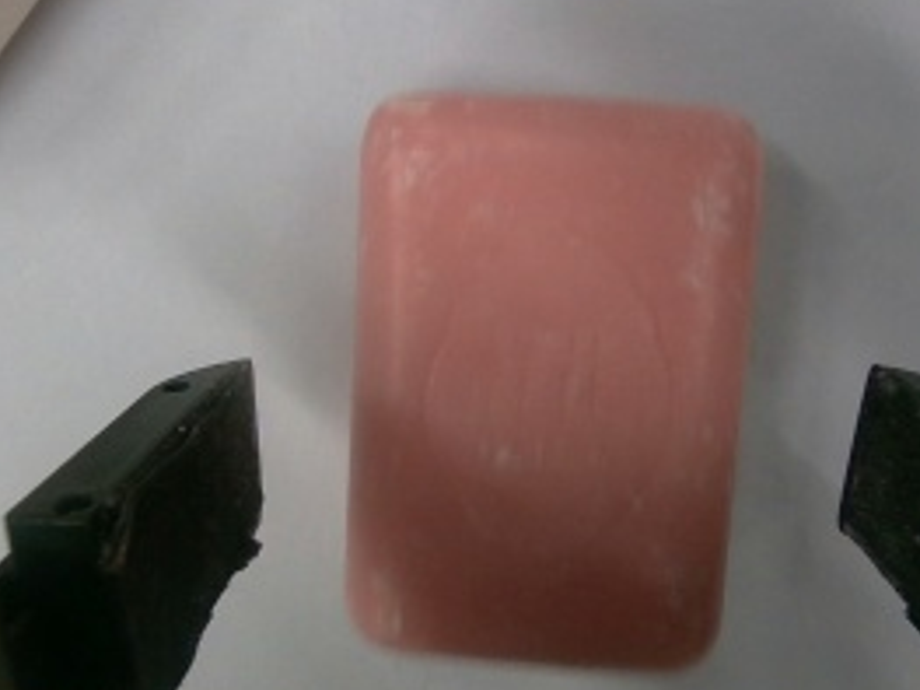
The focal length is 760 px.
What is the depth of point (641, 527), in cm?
10.3
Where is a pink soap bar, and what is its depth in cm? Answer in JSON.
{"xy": [554, 274], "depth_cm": 9.9}
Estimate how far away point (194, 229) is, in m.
0.13
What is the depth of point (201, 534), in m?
0.08
